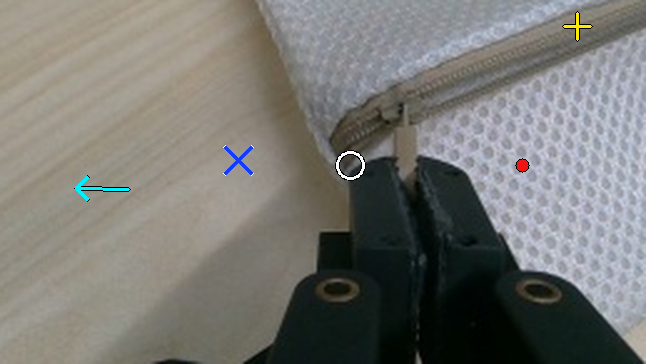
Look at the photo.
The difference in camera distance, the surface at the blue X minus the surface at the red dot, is 2.1 centimetres.
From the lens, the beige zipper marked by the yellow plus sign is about 13.0 centimetres away.
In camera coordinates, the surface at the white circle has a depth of 11.9 centimetres.
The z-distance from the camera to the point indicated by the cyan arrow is 13.7 centimetres.
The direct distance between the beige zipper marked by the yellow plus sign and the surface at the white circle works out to 6.9 centimetres.
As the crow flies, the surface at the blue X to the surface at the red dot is 7.2 centimetres.
